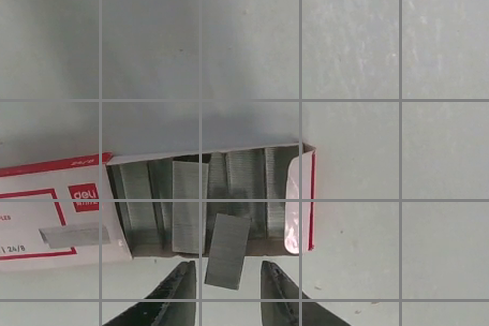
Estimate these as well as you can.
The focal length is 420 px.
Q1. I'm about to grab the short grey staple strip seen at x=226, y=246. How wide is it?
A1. 1.2 cm

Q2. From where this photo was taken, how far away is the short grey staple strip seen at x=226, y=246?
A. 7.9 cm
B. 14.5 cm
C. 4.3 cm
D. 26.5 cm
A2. B

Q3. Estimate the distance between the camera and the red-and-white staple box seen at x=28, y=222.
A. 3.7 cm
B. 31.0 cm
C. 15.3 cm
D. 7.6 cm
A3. C

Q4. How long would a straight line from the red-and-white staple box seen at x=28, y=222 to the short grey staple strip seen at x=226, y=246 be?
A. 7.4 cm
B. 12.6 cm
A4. A

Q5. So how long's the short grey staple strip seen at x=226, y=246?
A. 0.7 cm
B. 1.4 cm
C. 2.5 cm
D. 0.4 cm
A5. C

